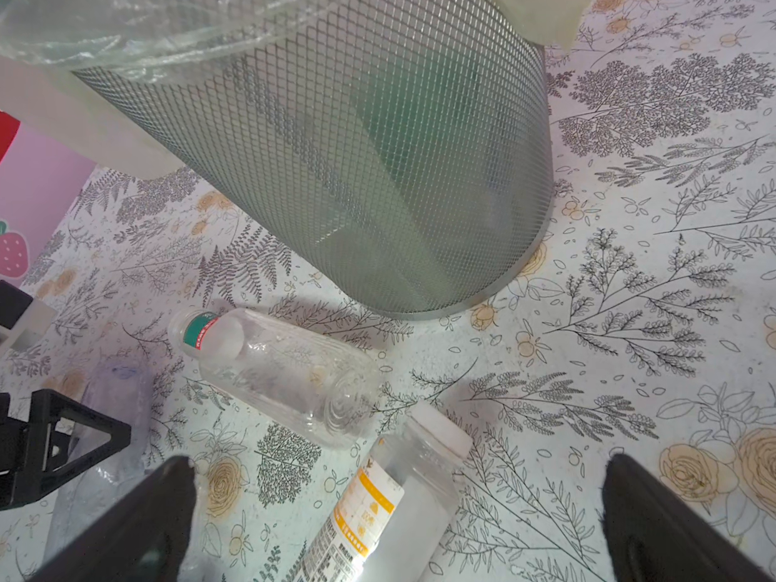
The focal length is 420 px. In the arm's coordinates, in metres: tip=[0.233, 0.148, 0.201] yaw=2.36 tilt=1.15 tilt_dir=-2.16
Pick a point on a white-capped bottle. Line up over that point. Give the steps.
White-capped bottle: at (370, 552)
Where the gripper would land: (532, 546)
Error right in the image ~ -0.074 m
Error up in the image ~ -0.005 m
Image right, in the arm's axes = (cos(yaw), sin(yaw)) = (cos(2.36), sin(2.36)) = (-0.710, 0.704)
Image up, in the arm's axes = (-sin(yaw), cos(yaw)) = (-0.704, -0.710)
Move = error right * image right + error up * image up = -0.074 * (-0.710, 0.704) + (-0.005) * (-0.704, -0.710) = (0.056, -0.049) m
Goal = tip + move = (0.233, 0.148) + (0.056, -0.049) = (0.289, 0.099) m
Length of the move = sqrt(0.056**2 + (-0.049)**2) = 0.074 m
Lined up already (within 0.02 m)? 0.074 >= 0.02, so no
